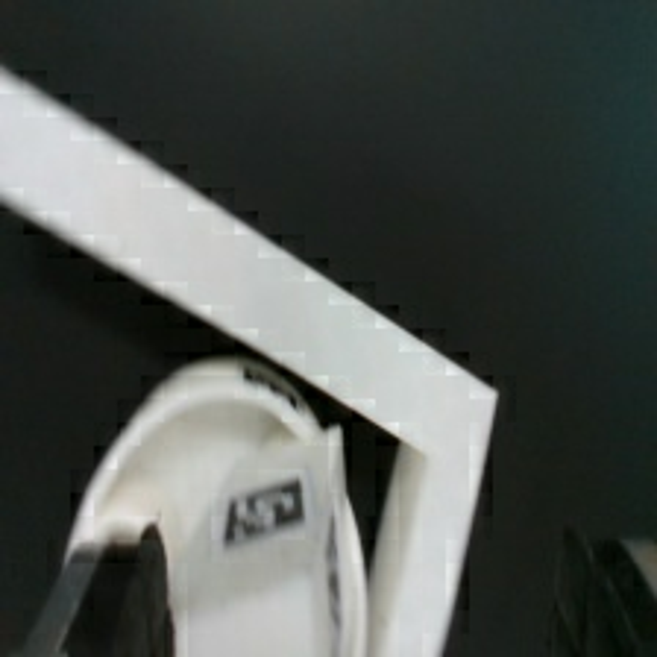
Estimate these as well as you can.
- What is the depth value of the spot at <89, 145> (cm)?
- That's 13.8 centimeters.
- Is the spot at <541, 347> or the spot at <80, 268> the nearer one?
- The spot at <80, 268>.
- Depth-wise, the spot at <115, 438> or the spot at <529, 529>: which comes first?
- I'd say the spot at <115, 438>.
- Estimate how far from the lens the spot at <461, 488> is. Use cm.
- Looks like 16.4 centimeters.
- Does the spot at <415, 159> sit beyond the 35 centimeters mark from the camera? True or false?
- false
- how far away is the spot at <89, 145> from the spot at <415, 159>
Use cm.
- That's roughly 11.4 centimeters.
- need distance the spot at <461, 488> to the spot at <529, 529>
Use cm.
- About 5.6 centimeters, straight-line.
